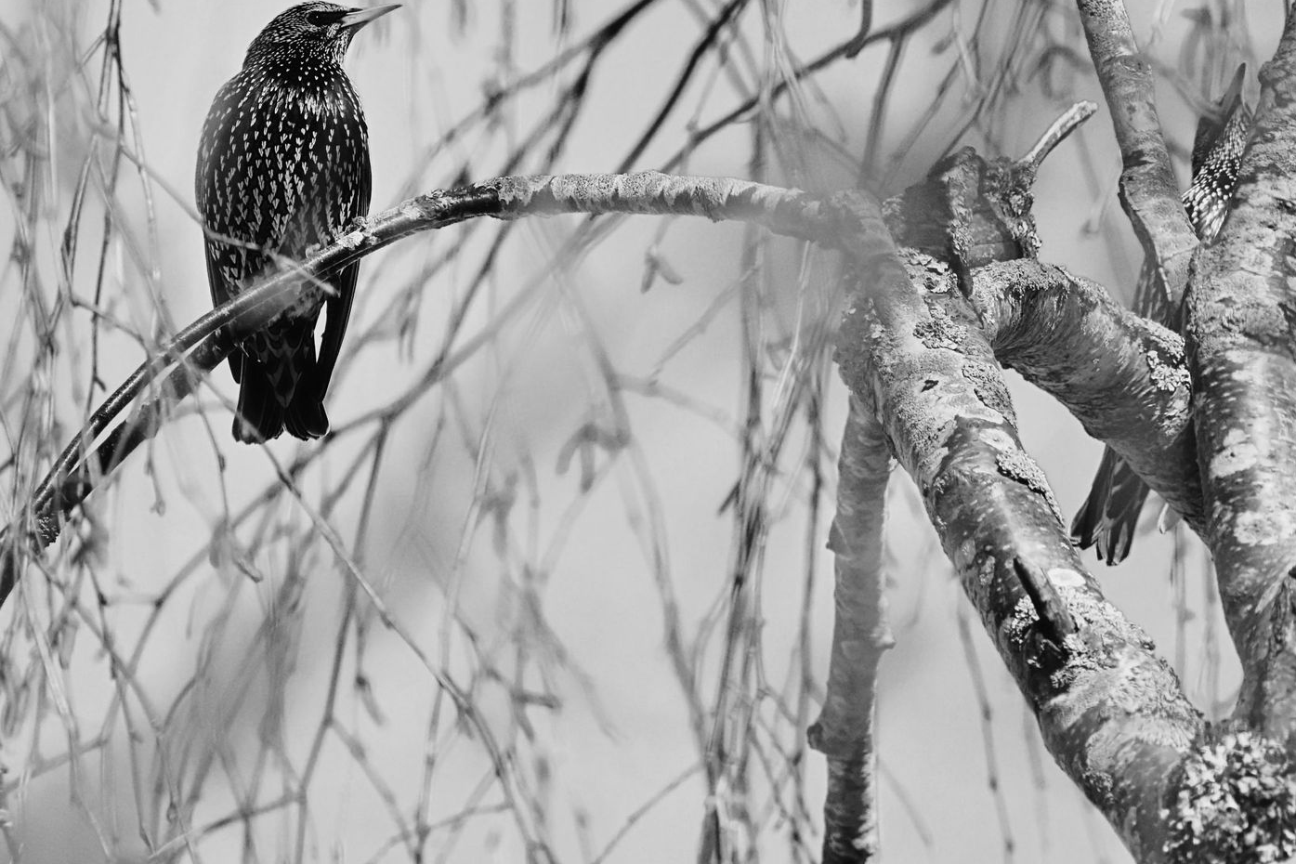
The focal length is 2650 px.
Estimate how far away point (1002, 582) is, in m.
0.548
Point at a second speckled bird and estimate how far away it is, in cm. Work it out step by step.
Position in the image: (287, 205)
Opposite edges: (268, 438), (296, 6)
Span in pixels = √((296 - 268)² + (438 - 6)²) = 433 px
Physical span ≈ 21.7 cm
Depth = focal length × physical span / span in pixels = 2650 × 21.7 / 433 = 132.8 cm
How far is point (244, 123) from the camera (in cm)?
133.7
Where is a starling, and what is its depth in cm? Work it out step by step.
Position in the image: (1150, 303)
Opposite edges: (1103, 556), (1240, 70)
Span in pixels = √((1240 - 1103)² + (556 - 70)²) = 505 px
Physical span ≈ 17.0 cm
Depth = focal length × physical span / span in pixels = 2650 × 17.0 / 505 = 89.2 cm
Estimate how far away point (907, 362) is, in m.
0.613
